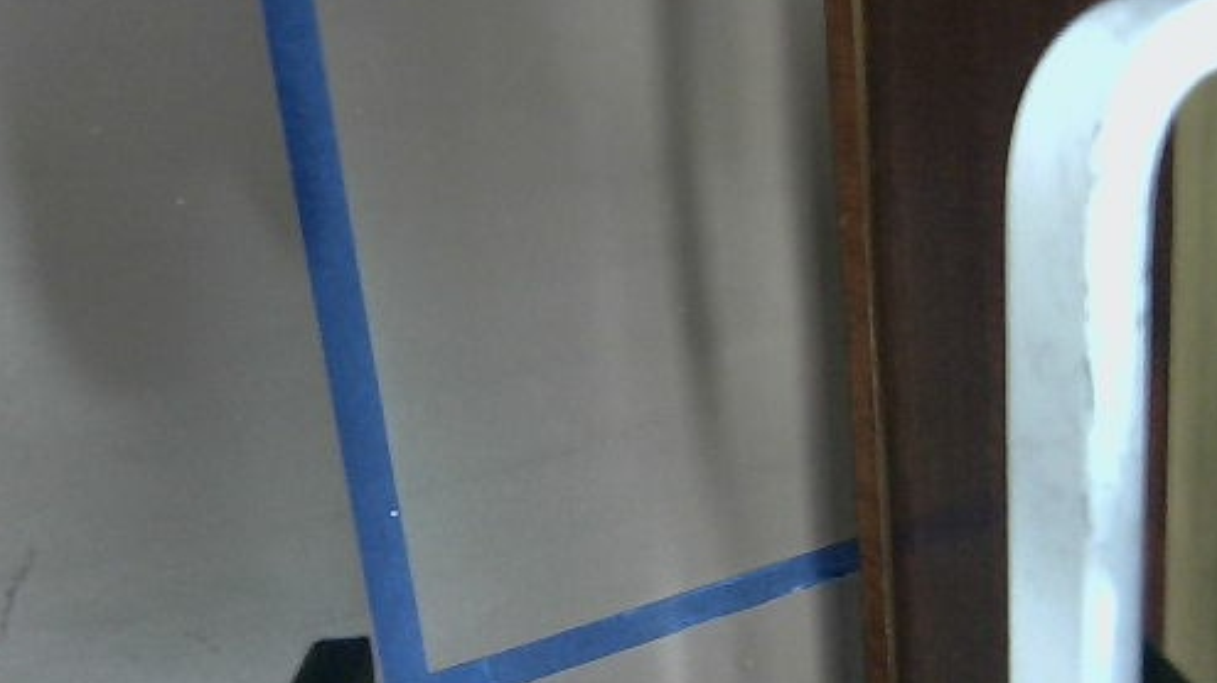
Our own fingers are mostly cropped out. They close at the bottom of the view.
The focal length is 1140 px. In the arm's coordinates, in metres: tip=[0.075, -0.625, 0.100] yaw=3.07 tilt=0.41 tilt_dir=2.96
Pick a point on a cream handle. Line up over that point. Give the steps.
Cream handle: at (1090, 389)
Going straight down, the gripper lands at: (498, 439)
Gap right in the picture ≈ 0.025 m
Gap up in the picture ≈ 0.046 m
Picture right, in the arm's axes = (cos(yaw), sin(yaw)) = (cos(3.07), sin(3.07)) = (-0.997, 0.072)
Picture up, in the arm's axes = (-sin(yaw), cos(yaw)) = (-0.072, -0.997)
Move = gap right × picture right + gap up × picture up = 0.025 × (-0.997, 0.072) + 0.046 × (-0.072, -0.997) = (-0.028, -0.044) m
Goal = tip + move = (0.075, -0.625) + (-0.028, -0.044) = (0.047, -0.669) m
Length of the move = √((-0.028)² + (-0.044)²) = 0.052 m
Already lined up (within 0.02 m)? 0.052 ≥ 0.02, so no
